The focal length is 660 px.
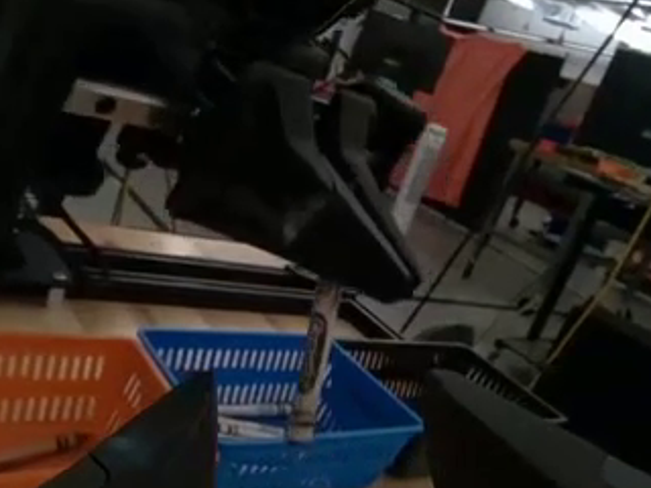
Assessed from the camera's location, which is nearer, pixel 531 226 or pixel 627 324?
pixel 627 324

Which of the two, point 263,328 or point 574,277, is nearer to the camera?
point 263,328

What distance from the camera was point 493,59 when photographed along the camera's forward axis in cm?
509.7

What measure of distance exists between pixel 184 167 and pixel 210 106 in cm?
2.1

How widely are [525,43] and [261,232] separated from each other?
5.151 metres

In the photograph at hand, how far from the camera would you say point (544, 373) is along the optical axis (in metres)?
2.360

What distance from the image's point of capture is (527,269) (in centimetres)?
426.9

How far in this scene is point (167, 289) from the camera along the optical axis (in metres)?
0.563

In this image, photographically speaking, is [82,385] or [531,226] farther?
[531,226]

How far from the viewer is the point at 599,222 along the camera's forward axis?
3234 mm

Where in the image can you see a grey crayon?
(310, 369)

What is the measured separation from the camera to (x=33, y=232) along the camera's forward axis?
0.523 metres

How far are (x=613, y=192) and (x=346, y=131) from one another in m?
2.994

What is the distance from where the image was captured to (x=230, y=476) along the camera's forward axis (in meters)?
0.326

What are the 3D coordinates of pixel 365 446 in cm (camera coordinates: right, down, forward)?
(2.2, 11.6, 37.6)

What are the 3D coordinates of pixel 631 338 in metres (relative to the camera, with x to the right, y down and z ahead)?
(0.987, 0.311, 2.234)

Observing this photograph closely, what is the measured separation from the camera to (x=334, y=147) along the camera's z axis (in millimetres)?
234

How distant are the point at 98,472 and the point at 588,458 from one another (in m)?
0.054
